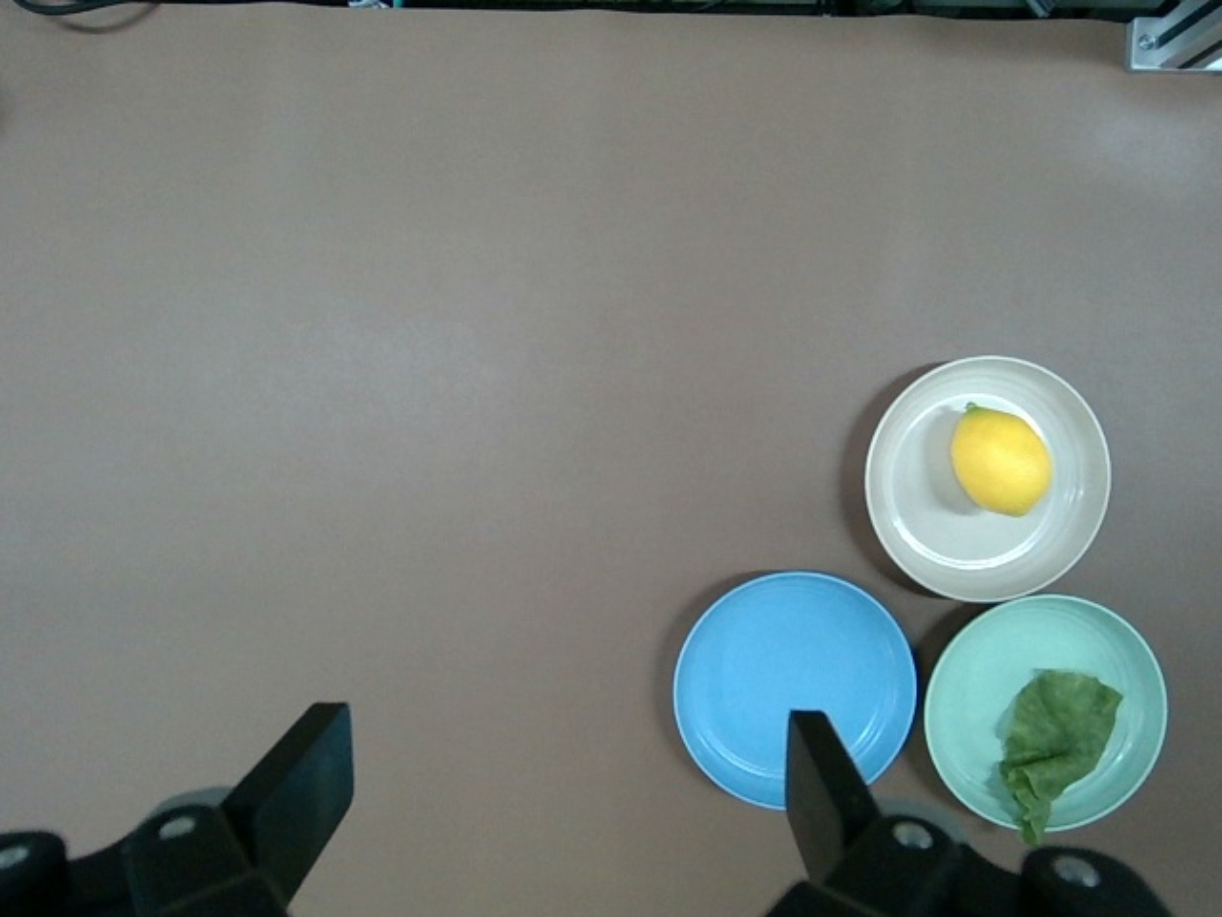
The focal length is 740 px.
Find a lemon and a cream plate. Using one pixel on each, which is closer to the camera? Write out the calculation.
Lemon: at (999, 463), depth: about 54.9 cm
Cream plate: at (919, 516), depth: about 60.6 cm
Comparison: 54.9 < 60.6
Closer: lemon
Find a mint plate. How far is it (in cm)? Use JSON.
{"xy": [972, 681], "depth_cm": 60.2}
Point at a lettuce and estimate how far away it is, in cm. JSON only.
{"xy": [1049, 742], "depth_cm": 59.3}
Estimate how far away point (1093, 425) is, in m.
0.583
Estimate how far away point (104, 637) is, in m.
0.625
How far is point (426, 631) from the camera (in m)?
0.624
